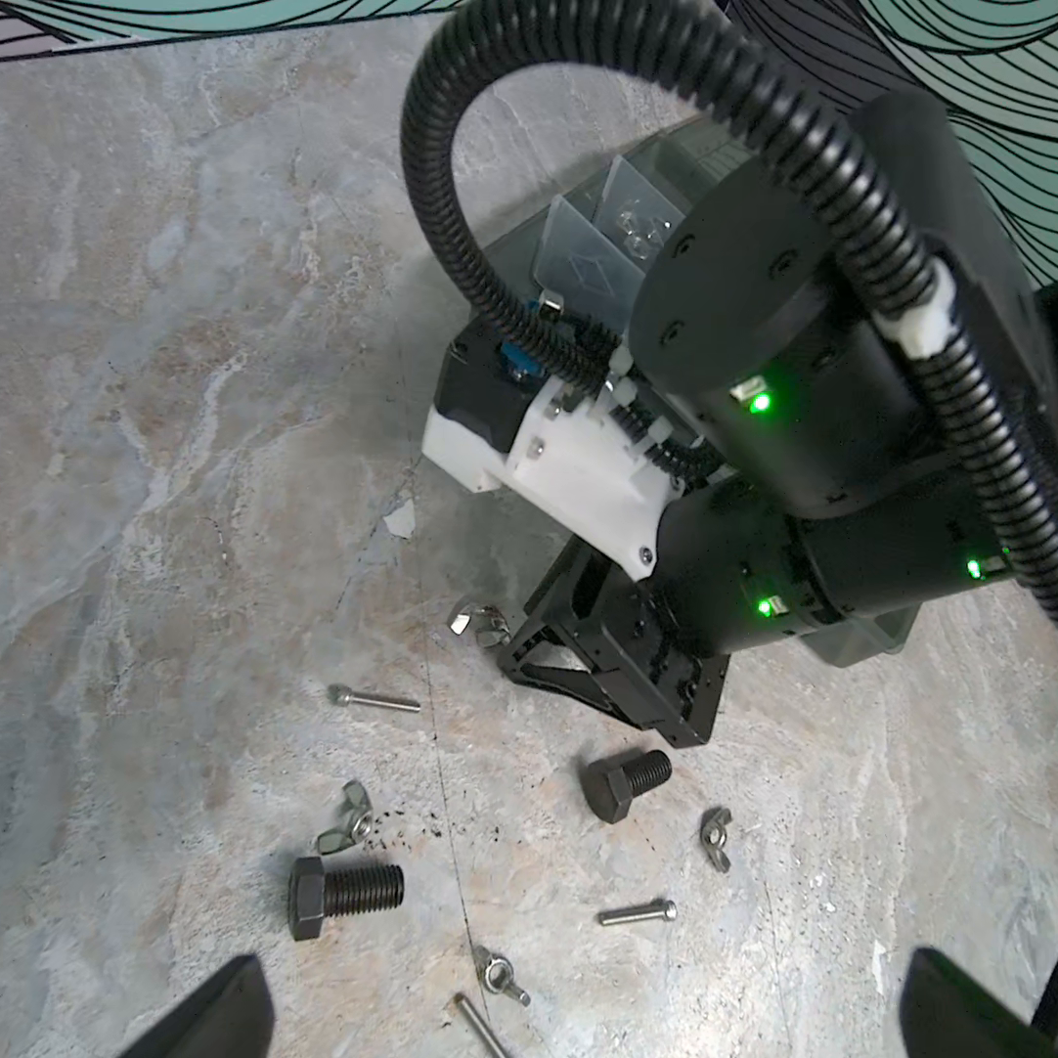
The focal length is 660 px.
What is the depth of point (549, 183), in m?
0.461
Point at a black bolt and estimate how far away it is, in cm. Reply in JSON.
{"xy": [363, 890], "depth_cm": 25.2}
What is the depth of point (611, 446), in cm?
20.9
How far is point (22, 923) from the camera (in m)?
0.226
